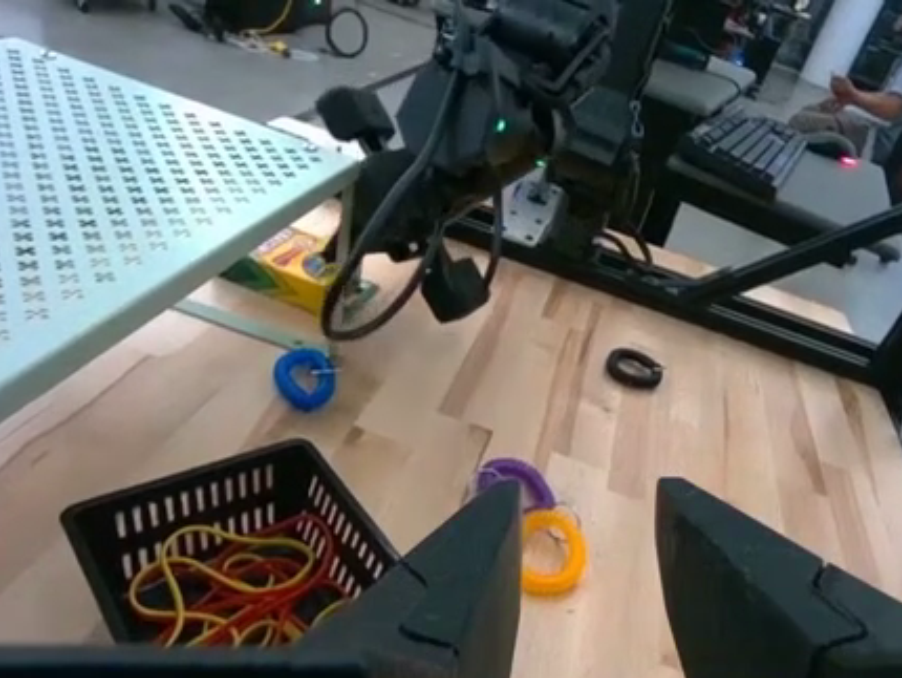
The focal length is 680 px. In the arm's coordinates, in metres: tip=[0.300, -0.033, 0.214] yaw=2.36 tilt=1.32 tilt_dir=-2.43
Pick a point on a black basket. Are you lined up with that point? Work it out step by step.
Black basket: at (277, 483)
Where the gripper would land if it went straight down: below the picture
Offset right in the picture ≈ -0.091 m
Offset up in the picture ≈ 0.180 m
Picture right, in the arm's axes = (cos(yaw), sin(yaw)) = (cos(2.36), sin(2.36)) = (-0.710, 0.704)
Picture up, in the arm's axes = (-sin(yaw), cos(yaw)) = (-0.704, -0.710)
Move = offset right * picture right + offset up * picture up = -0.091 * (-0.710, 0.704) + 0.180 * (-0.704, -0.710) = (-0.062, -0.192) m
New position = tip + move = (0.300, -0.033) + (-0.062, -0.192) = (0.238, -0.225) m
Length of the move = sqrt((-0.062)^2 + (-0.192)^2) = 0.202 m
Lined up (within 0.02 m)? 0.202 >= 0.02, so no
